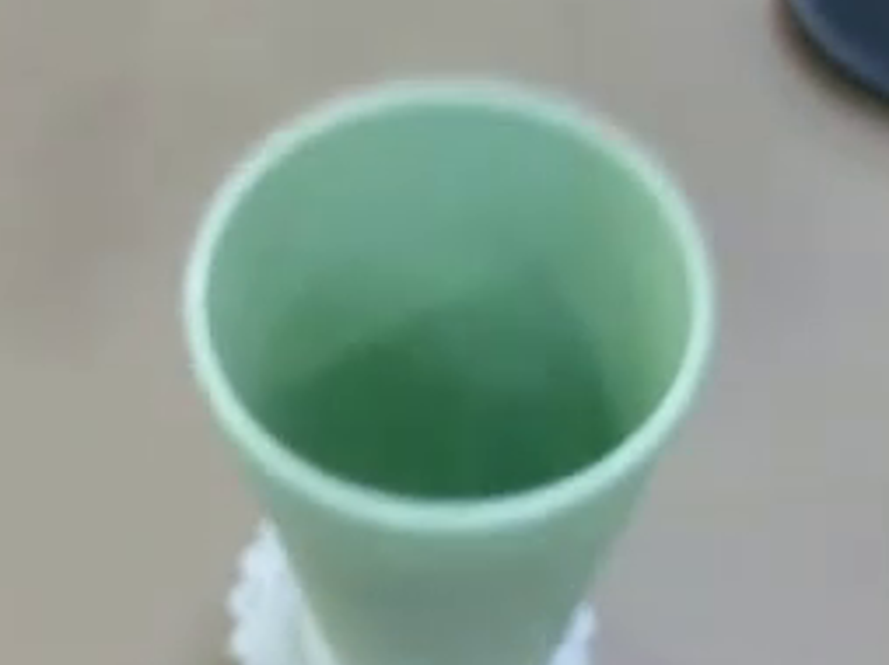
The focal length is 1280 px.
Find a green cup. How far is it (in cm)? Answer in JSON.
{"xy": [446, 285], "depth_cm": 27.2}
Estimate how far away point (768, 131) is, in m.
0.433
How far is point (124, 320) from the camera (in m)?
0.395
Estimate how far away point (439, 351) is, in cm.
29.4
